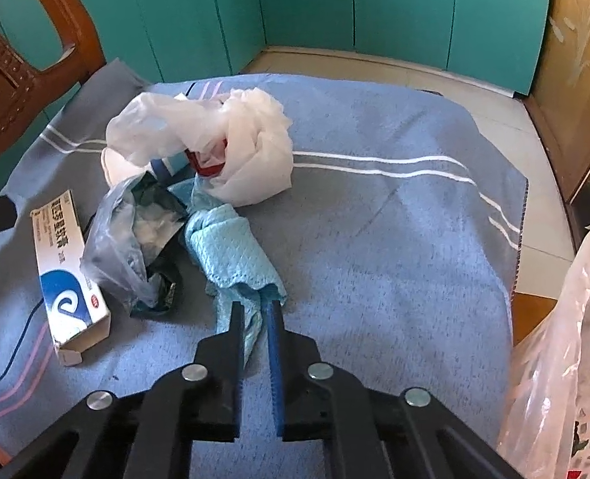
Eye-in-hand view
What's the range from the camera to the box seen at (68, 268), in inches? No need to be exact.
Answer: The camera is 6 inches from the box seen at (68, 268).
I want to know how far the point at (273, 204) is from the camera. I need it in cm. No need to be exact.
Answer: About 20 centimetres from the camera.
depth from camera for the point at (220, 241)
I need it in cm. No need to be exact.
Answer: About 15 centimetres.
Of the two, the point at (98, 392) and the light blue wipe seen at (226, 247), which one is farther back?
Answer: I think the light blue wipe seen at (226, 247).
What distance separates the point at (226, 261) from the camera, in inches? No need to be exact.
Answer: I'd estimate 6 inches.
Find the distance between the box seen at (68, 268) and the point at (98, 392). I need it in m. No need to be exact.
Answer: It comes to 0.13 metres.
